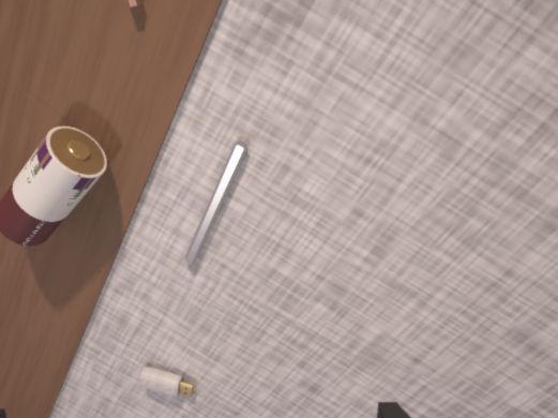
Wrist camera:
How far away along the pointing direction is the driver bit near column 216, row 200 from the gripper fingertips? Round it. Approximately 4 inches.
Say whether the battery near column 49, row 185 is less than 2.3 inches from the pincer tips. No
how much the gripper must go left-right, up-down and front-back for touching the spot at pixel column 450, row 40? Round it. Roughly 3 inches to the right, 3 inches up and 3 inches forward.
Work out how far the gripper fingertips are from the plug near column 165, row 383. Round it. Approximately 6 inches.
What's the along-axis gap between the gripper tips and the spot at pixel column 315, row 249? Round it. 4 inches.
